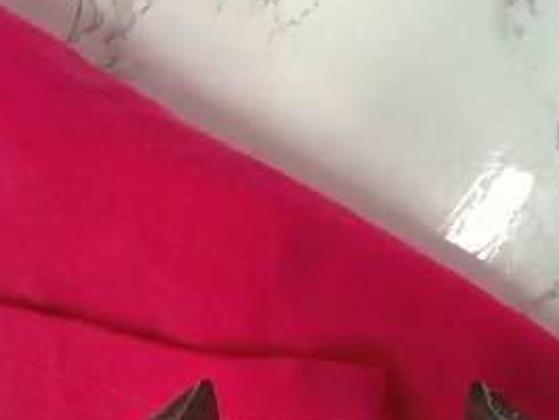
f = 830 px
- depth at point column 140, row 393: 18.6 cm
- point-to-point distance point column 526, row 298–point column 313, row 119: 6.0 cm
- which nearer point column 526, row 298 or point column 95, row 233: Point column 526, row 298
- point column 509, row 290 depth value: 16.1 cm
- point column 313, row 119 z distance from camera: 18.3 cm
- point column 536, row 51 distance from viewpoint: 15.9 cm
